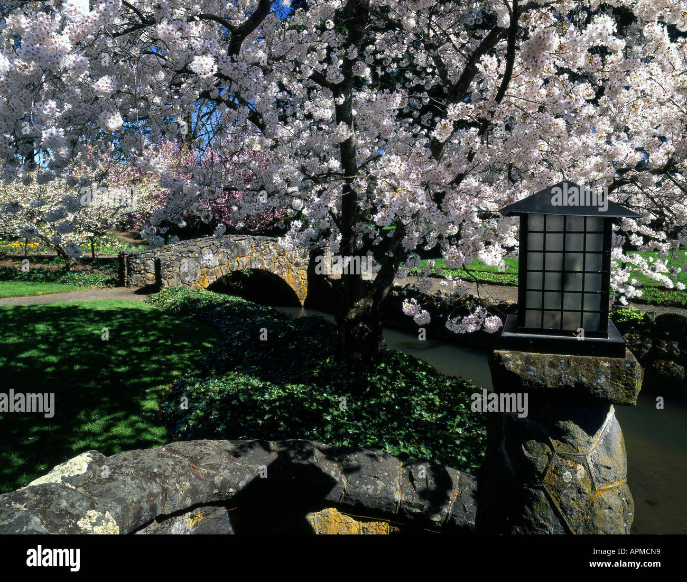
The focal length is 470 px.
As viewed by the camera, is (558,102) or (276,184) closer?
(558,102)

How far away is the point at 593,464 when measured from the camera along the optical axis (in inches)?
94.5

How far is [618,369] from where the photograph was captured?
2381 mm

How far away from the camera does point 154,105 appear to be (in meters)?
5.39

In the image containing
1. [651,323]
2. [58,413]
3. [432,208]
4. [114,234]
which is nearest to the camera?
[432,208]

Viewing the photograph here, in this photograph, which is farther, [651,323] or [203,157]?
[651,323]

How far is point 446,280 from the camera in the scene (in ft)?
21.8

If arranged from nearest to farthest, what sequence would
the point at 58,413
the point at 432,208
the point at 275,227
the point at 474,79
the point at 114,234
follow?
the point at 432,208 < the point at 58,413 < the point at 474,79 < the point at 275,227 < the point at 114,234

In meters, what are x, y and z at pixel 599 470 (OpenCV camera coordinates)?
(1.30, 0.91, 2.40)

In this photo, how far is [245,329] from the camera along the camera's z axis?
1007 centimetres

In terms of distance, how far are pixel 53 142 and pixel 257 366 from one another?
531 centimetres

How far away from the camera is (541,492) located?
2377 millimetres

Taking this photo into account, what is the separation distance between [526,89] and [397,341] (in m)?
9.07

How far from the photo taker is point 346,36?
6.84m

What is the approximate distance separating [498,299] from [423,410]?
6.62m

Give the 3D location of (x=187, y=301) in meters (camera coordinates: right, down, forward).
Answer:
(-4.16, 0.28, 12.62)

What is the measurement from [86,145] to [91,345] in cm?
427

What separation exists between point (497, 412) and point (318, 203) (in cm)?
417

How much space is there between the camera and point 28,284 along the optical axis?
1521 cm

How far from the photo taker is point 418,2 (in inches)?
237

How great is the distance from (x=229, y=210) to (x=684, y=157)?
15806mm

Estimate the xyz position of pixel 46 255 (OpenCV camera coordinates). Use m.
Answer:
(-12.52, -1.52, 19.91)

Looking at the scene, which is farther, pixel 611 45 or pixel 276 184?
pixel 276 184
